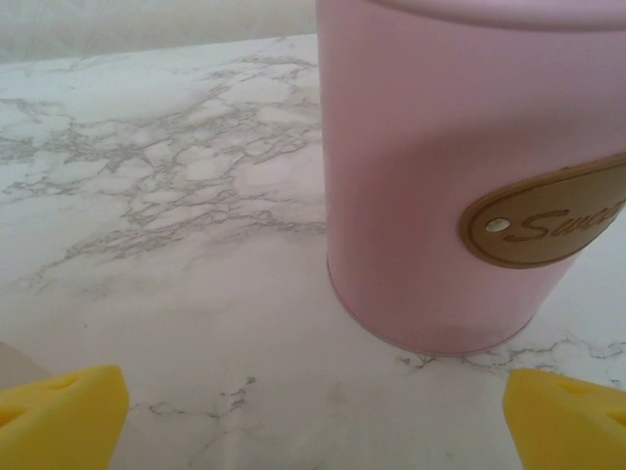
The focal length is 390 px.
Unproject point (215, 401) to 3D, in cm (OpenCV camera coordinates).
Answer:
(-4.0, 6.8, 15.9)

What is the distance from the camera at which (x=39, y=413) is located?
0.068m

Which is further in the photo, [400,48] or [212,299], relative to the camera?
[212,299]

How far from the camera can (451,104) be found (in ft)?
0.261

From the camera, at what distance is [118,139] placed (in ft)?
0.942

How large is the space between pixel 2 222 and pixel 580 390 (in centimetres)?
29.8

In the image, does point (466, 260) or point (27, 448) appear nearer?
point (27, 448)

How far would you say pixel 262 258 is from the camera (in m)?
0.206

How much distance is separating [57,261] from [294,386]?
0.154 metres

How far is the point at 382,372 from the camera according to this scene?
0.162m

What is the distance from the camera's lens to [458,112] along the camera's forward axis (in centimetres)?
8.0

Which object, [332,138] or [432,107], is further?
[332,138]

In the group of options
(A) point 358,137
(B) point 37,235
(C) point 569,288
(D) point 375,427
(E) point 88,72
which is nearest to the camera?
(A) point 358,137

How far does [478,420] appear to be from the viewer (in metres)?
0.147

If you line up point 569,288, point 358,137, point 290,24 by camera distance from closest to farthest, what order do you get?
1. point 358,137
2. point 569,288
3. point 290,24

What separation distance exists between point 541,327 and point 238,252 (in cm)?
15.1

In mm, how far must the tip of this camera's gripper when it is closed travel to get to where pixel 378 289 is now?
61

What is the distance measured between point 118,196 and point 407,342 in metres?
0.198

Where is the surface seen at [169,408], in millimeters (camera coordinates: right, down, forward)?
(-59, 71, 158)

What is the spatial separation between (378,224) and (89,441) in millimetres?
92

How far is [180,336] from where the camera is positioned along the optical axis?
0.179 metres

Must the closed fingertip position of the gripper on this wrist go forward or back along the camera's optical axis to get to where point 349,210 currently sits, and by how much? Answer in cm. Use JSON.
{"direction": "forward", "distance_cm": 3.9}

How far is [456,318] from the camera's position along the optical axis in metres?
0.139

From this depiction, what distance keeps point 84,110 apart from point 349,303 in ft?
0.944

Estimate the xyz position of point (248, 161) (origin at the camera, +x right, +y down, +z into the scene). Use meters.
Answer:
(-0.043, -0.052, 0.260)

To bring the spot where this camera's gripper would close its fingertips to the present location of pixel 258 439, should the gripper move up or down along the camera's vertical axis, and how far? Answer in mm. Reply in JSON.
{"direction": "down", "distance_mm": 42}

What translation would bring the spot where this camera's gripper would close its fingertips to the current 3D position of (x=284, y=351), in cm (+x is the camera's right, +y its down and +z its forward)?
(-1.3, 1.4, 7.8)
